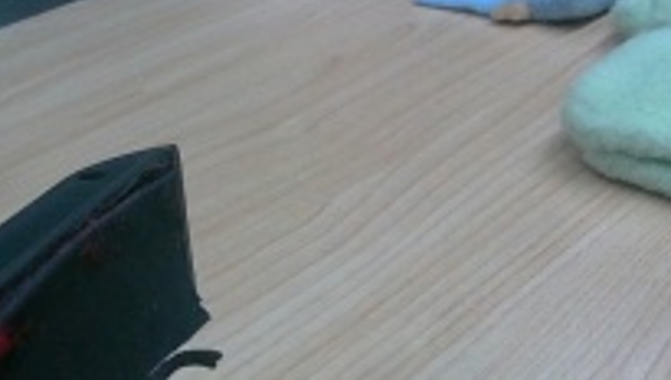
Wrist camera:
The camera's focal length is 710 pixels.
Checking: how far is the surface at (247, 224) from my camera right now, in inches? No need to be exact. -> 9 inches
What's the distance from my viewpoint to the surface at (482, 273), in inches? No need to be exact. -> 8 inches
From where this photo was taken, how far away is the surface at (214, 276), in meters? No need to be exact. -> 0.22 meters
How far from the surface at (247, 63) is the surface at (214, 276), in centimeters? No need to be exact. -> 16 centimeters
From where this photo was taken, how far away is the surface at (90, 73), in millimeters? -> 387 millimeters
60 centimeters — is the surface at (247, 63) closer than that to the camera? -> Yes
